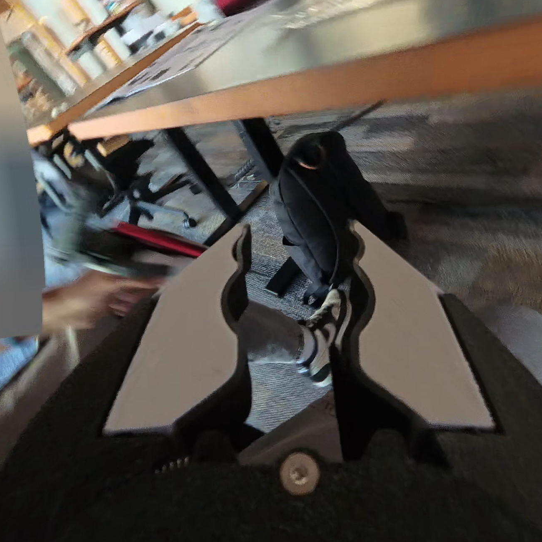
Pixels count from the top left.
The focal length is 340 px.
> Camera-to-point (x=489, y=153) range (inches)?
44 in
> Hey, which is nearer the camera, point (x=60, y=251) or point (x=513, y=365)?
point (x=513, y=365)
> Are the camera and point (x=255, y=462) separated by more than 6.4 in? (yes/no)
yes
